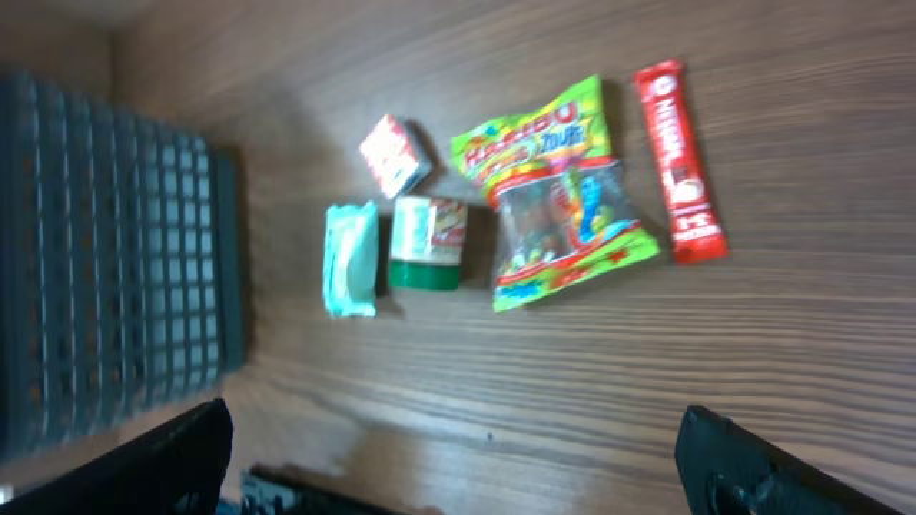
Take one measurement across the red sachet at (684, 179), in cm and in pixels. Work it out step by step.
Real span ≈ 15.5 cm
Edge pixels: (659, 63), (702, 260)
Span in the image = √((702 − 659)² + (260 − 63)²) = 202 px
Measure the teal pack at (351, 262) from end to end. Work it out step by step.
Real span ≈ 11.7 cm
Edge pixels: (351, 205), (351, 315)
Span in the image = 315 − 205 = 110 px
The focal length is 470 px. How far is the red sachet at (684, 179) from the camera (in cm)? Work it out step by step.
Distance from the camera = focal length × real span / span in the image = 470 × 15.5 / 202 = 36.1 cm
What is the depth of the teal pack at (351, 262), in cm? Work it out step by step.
Distance from the camera = focal length × real span / span in the image = 470 × 11.7 / 110 = 50.0 cm
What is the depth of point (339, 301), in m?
0.49
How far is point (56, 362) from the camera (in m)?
0.44
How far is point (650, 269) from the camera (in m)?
0.37
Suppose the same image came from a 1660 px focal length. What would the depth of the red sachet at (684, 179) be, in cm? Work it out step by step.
Distance from the camera = focal length × real span / span in the image = 1660 × 15.5 / 202 = 127.4 cm
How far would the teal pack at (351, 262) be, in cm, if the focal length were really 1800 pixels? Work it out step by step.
Distance from the camera = focal length × real span / span in the image = 1800 × 11.7 / 110 = 191.5 cm
